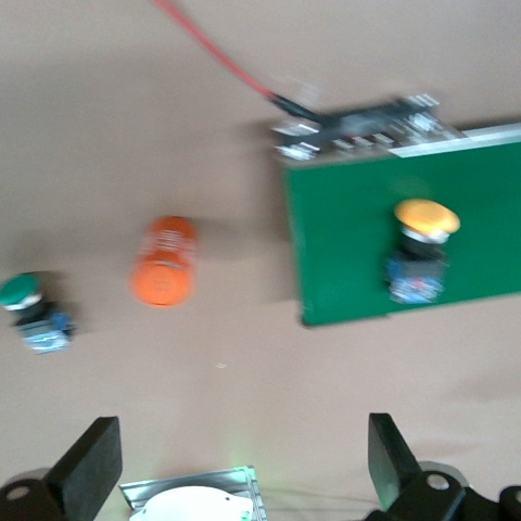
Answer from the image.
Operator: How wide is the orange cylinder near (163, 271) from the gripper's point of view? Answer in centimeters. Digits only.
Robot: 4.2
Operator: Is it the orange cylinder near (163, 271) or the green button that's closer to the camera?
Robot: orange cylinder
